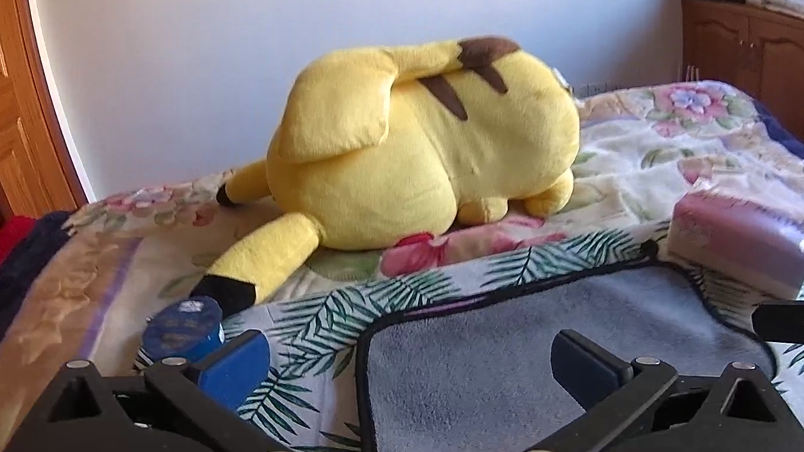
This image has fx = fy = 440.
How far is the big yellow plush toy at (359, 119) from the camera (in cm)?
48.9
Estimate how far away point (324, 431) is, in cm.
27.4
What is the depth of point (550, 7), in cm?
136.3
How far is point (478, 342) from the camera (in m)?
0.322
